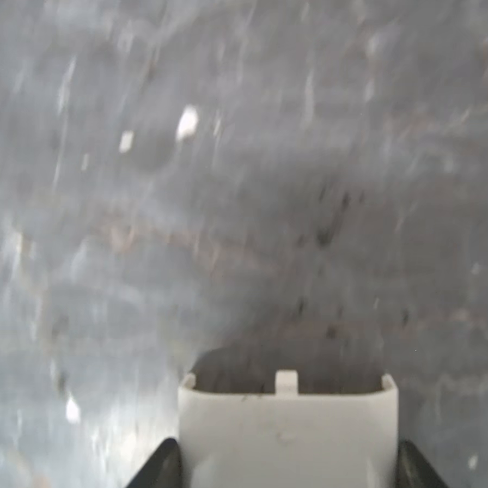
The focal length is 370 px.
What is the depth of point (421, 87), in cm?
9.1
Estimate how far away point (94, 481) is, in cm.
10.0
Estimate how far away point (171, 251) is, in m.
0.10
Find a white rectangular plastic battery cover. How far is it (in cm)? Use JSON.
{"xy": [289, 459], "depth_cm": 8.3}
